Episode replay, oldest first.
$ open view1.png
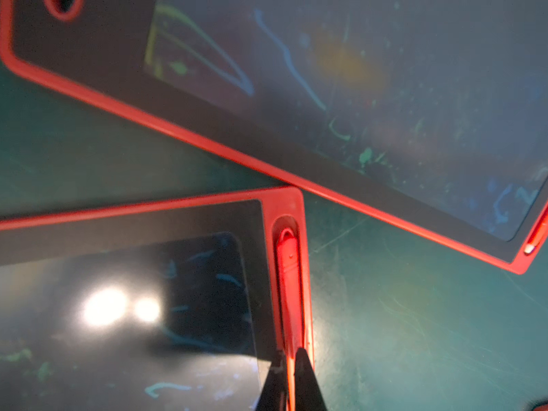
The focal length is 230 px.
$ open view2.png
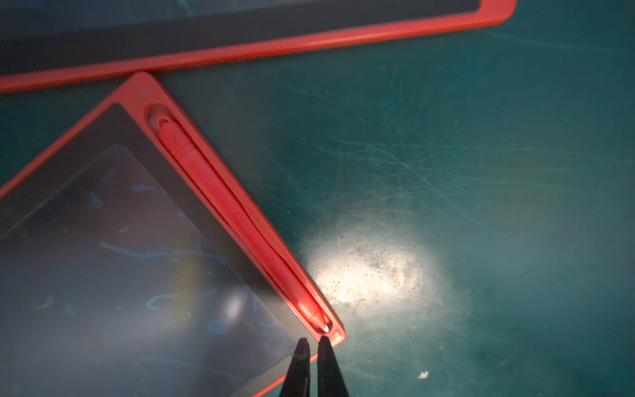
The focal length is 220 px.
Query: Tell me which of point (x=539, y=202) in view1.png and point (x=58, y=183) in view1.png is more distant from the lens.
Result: point (x=539, y=202) in view1.png
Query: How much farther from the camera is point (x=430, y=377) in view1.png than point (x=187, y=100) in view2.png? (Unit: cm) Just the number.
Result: 3.9
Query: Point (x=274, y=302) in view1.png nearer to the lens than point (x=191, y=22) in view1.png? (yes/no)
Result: no
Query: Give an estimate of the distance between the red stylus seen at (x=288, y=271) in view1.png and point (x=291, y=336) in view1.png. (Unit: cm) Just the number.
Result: 2.7
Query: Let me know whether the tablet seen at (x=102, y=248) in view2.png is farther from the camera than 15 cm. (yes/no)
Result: no
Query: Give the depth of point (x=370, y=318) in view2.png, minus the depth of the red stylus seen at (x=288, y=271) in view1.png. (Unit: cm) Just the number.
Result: 3.7
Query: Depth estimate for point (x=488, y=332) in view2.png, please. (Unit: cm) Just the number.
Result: 13.6
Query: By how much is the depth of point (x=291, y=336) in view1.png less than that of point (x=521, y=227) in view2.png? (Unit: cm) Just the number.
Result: 2.7
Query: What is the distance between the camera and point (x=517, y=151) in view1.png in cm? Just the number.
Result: 9.6
